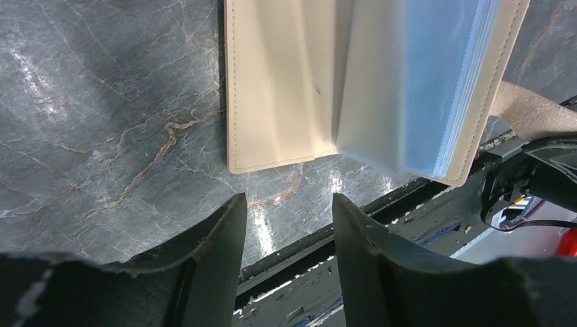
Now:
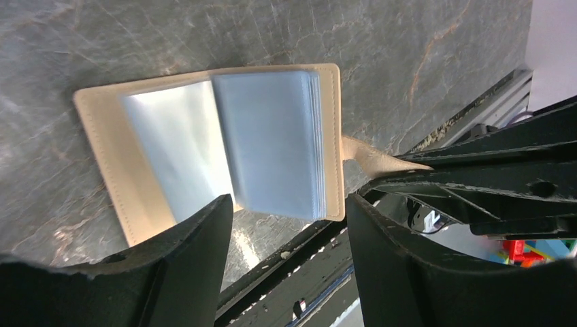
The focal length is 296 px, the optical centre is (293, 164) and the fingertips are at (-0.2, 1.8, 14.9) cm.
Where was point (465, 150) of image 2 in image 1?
out of view
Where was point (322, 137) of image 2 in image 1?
[476, 80]
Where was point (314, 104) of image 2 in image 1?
[483, 30]
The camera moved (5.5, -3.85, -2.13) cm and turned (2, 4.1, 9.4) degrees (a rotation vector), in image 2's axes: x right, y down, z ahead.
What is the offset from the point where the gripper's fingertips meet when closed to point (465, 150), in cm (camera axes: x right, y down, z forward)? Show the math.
In image 1: out of view, so can't triangulate
Estimated depth ≈ 15.7 cm
Right of the camera = (x - centre x) * depth / focal length = (465 - 293) * 15.7 / 296 = 9.1 cm
Down from the camera = (y - centre y) * depth / focal length = (150 - 164) * 15.7 / 296 = -0.7 cm
Offset = (right, down, depth) - fingertips = (9.1, -0.7, 15.7) - (-0.2, 1.8, 14.9) = (9.3, -2.5, 0.8) cm
Between the fingers? no
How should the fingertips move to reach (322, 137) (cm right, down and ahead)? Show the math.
In image 1: (476, 80)
Lens distortion: small
With the camera's turn undone = (476, 80) rotated by (-2, -4.1, -9.4) degrees = (432, 68)
Disparity in x = 432 - 322 = 110 px
Pixels from centre = 432 - 293 = 139 px
Depth = (focal length * move right - pixels from centre * move ahead) / disparity = (296 * 5.5 - 139 * (-2.13)) / 110 = (1628 - (-296.07)) / 110 = 1924.07 / 110 = 17.5 cm
Right of the camera = (x - centre x) * depth / focal length = (322 - 293) * 17.5 / 296 = 1.7 cm
Down from the camera = (y - centre y) * depth / focal length = (137 - 164) * 17.5 / 296 = -1.6 cm
Offset = (right, down, depth) - fingertips = (1.7, -1.6, 17.5) - (-0.2, 1.8, 14.9) = (1.9, -3.4, 2.6) cm
Between the fingers? no
